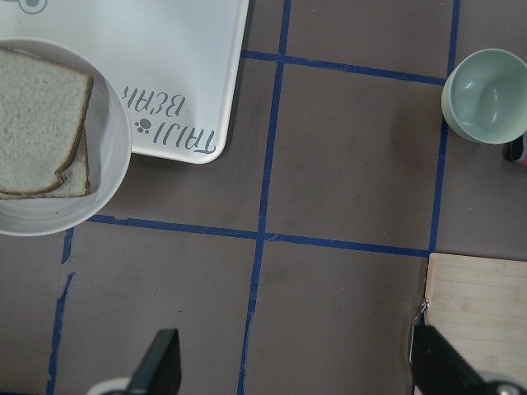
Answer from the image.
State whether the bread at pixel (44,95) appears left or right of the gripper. For the bread at pixel (44,95), it's left.
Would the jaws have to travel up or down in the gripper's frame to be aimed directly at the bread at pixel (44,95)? Go up.
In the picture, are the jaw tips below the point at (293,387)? No.
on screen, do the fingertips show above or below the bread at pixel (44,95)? In the frame, the fingertips are below the bread at pixel (44,95).
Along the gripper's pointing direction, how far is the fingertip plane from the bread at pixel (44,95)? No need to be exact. Estimated 21 cm.
